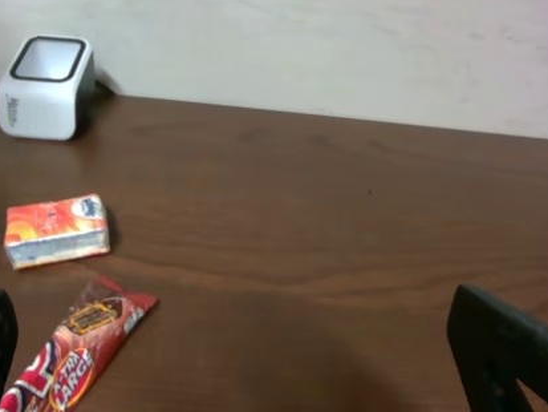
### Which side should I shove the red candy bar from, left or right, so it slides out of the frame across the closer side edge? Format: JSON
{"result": "right"}

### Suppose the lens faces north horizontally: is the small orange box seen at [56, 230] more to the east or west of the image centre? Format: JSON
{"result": "west"}

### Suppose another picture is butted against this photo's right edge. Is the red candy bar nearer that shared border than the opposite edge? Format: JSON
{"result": "no"}

